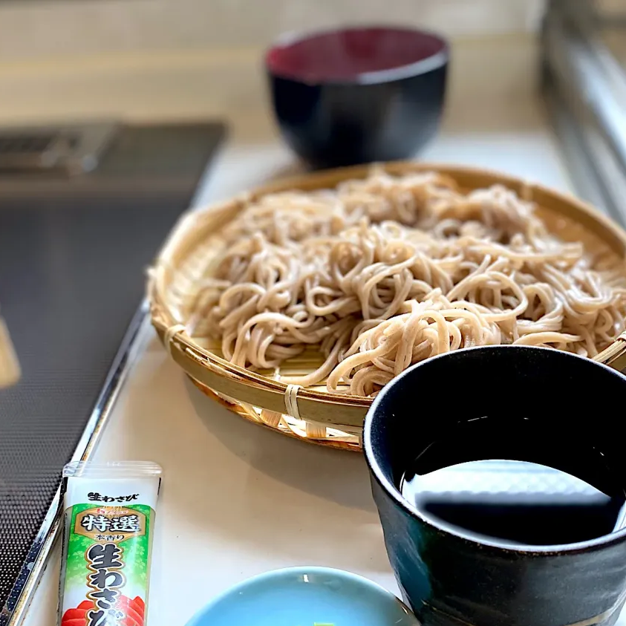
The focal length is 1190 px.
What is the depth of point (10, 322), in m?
0.590
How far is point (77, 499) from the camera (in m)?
0.440
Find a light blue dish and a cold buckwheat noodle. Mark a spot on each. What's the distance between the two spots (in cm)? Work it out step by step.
Light blue dish: pixel (269, 623), depth ≈ 39.2 cm
Cold buckwheat noodle: pixel (399, 281), depth ≈ 49.8 cm
Difference in the image plane ≈ 13.6 cm
Depth difference = 49.8 - 39.2 = 10.6 cm
Total distance = √(difference in the image plane² + depth difference²) = √(13.6² + 10.6²) = 17.2 cm
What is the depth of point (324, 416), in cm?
43.7
